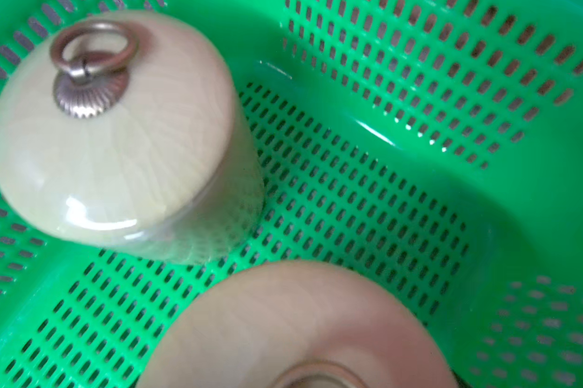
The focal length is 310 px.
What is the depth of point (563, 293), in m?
0.128
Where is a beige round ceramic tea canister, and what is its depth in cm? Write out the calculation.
Pixel: (125, 157)
Edges: (108, 247), (159, 14)
Apparent size = sqrt((159 - 108)**2 + (247 - 14)**2) = 239 px
Physical size ~ 7.6 cm
Depth = focal length * physical size / apparent size = 310 * 7.6 / 239 = 9.9 cm
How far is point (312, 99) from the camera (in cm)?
19.7
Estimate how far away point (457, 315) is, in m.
0.163
